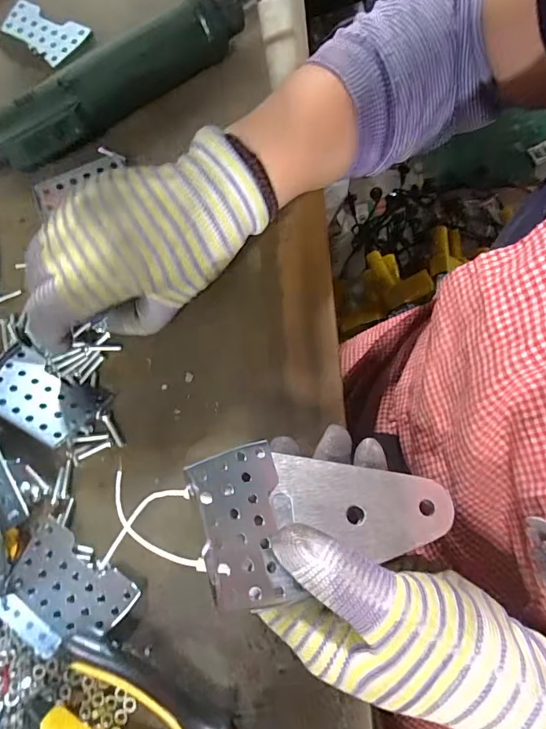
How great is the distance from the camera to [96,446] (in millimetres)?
276

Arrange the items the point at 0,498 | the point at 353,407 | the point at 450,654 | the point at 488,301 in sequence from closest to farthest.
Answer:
the point at 450,654, the point at 488,301, the point at 0,498, the point at 353,407

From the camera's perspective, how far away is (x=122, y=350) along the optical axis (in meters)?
0.296

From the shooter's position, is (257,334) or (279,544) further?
(257,334)

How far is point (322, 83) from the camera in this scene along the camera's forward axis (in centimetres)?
27.4

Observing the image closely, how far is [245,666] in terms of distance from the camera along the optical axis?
0.792 ft

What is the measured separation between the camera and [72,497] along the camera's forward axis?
269 mm

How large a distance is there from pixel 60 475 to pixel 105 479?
27 mm

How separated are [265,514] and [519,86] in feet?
0.962

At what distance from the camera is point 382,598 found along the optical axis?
0.552 ft

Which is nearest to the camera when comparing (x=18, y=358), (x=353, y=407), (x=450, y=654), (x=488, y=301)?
(x=450, y=654)

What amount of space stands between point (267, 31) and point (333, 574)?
0.401 metres

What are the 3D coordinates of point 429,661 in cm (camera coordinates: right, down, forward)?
(5.9, 11.2, 16.3)

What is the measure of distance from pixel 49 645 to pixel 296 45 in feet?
1.509

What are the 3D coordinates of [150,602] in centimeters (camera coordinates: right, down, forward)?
(-7.1, 13.8, 25.3)

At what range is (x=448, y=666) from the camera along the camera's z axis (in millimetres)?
162

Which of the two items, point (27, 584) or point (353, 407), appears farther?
point (353, 407)

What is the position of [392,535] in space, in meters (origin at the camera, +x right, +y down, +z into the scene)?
(0.056, 0.081, 0.206)

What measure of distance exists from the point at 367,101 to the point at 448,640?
28.9 cm

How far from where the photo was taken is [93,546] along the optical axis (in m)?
0.260

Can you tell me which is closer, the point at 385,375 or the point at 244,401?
the point at 244,401

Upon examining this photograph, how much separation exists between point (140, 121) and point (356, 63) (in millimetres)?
165

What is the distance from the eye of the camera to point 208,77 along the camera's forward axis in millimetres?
354
